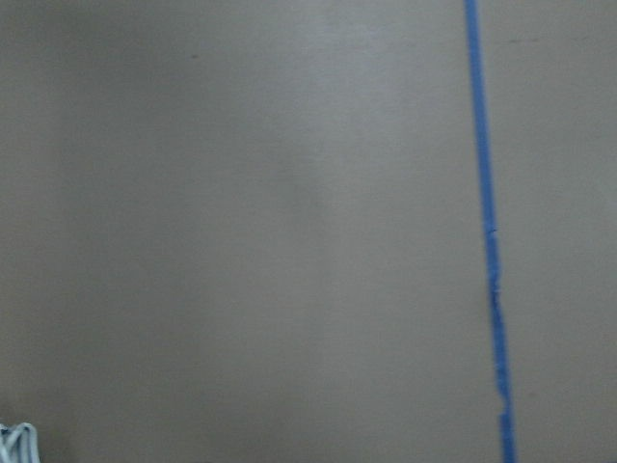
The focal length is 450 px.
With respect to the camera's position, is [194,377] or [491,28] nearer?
[194,377]

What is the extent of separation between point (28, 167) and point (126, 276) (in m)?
0.107

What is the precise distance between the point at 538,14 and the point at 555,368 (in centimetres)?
28.3

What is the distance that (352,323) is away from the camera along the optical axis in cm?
32.4

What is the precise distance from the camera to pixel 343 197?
33.4 cm

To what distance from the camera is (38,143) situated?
328mm

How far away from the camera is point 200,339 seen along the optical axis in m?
0.316

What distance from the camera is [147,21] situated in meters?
0.342

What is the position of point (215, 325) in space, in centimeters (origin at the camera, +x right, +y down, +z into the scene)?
(-6.7, 6.8, 31.8)

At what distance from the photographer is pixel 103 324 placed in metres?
0.321

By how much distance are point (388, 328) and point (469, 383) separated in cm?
7.2

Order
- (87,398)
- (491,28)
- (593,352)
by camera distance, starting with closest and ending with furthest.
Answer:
(87,398)
(593,352)
(491,28)

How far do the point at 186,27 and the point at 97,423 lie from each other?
0.295 m

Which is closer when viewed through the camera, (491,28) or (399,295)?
(399,295)

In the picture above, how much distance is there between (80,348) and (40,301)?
0.043 meters

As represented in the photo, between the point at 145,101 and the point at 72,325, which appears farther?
the point at 145,101

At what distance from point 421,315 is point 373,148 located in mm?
130

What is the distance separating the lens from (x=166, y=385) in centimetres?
31.0

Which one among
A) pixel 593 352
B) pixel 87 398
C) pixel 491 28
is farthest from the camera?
pixel 491 28

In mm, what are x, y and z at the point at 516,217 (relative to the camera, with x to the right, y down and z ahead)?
(156, -10, 338)

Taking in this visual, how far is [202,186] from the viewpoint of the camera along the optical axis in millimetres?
330

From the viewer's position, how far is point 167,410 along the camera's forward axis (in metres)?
0.308

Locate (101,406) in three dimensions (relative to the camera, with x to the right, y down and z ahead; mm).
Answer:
(-142, 121, 304)
